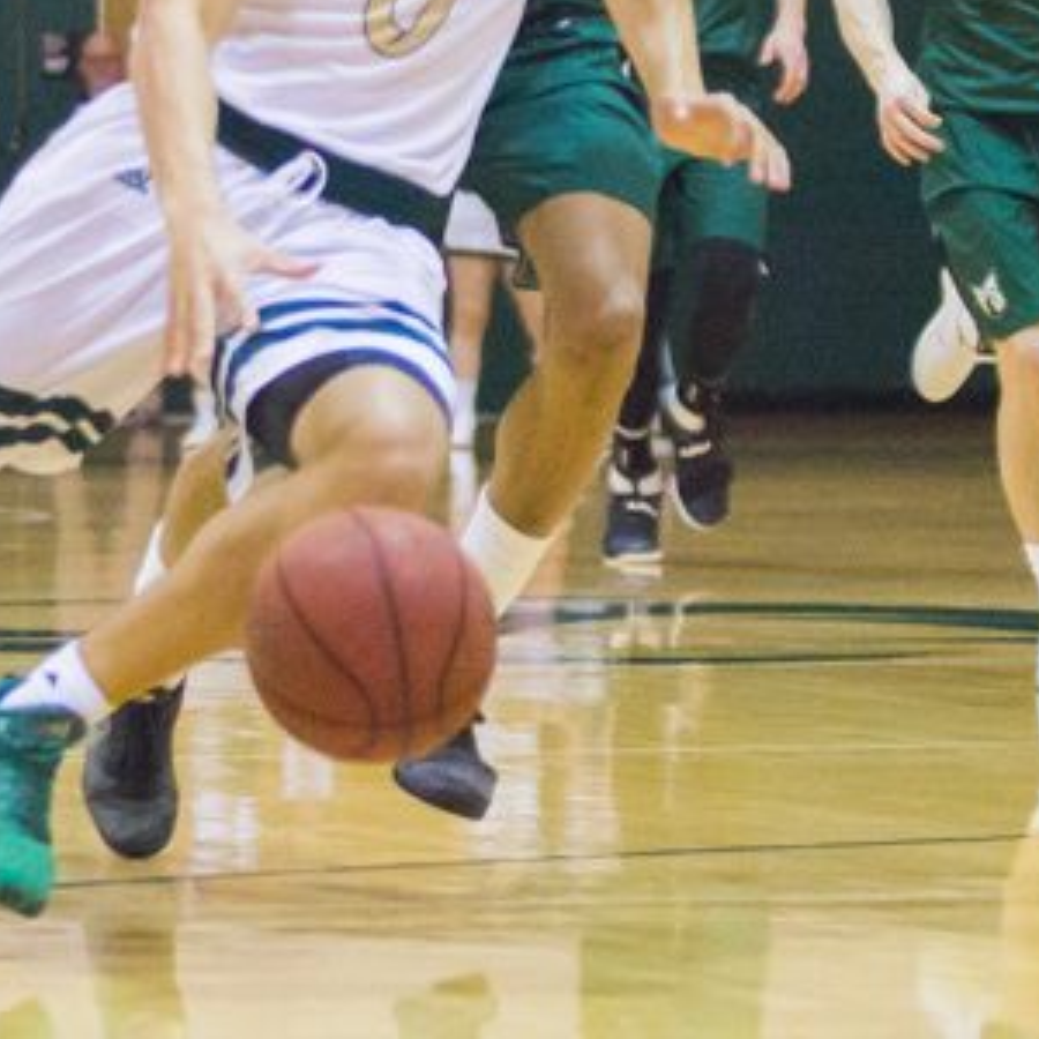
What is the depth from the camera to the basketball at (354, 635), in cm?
527.7
